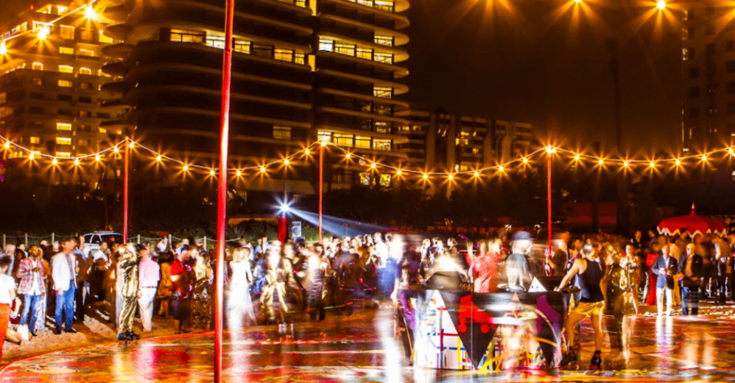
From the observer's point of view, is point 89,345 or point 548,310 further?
point 89,345

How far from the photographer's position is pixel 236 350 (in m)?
12.8

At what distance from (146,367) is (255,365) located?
1287 millimetres

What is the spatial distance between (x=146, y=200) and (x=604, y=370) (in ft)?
162

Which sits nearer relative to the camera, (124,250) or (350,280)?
(124,250)

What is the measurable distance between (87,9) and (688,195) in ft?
135

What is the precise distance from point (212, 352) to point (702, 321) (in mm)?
8768

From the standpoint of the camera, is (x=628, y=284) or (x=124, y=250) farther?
(x=124, y=250)

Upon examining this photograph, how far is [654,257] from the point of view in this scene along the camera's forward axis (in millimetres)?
17649

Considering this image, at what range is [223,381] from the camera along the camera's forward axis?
1013 centimetres

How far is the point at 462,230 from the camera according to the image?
144 ft

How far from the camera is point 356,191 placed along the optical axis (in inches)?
2320

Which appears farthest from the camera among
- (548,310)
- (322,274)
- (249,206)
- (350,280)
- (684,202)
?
(249,206)

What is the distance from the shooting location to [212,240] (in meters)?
33.4

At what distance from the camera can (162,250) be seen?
23247 millimetres

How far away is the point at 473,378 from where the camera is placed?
31.7 feet

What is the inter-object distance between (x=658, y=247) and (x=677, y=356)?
7.21 m

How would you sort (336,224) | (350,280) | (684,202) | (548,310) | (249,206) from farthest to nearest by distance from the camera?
(249,206), (336,224), (684,202), (350,280), (548,310)

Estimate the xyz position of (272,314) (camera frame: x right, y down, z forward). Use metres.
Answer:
(-1.42, 1.88, 14.16)

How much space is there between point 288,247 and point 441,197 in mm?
43196

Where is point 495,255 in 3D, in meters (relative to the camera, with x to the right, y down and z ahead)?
(1.71, 0.85, 11.98)

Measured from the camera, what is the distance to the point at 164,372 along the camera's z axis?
10.8m

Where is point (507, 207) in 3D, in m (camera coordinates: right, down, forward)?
(8.36, 0.95, 53.27)
